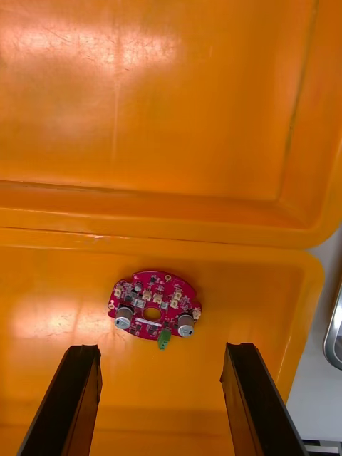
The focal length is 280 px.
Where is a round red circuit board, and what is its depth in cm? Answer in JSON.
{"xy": [167, 296], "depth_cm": 27.4}
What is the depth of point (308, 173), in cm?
21.5
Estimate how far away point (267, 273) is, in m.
0.275
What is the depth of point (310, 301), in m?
0.219
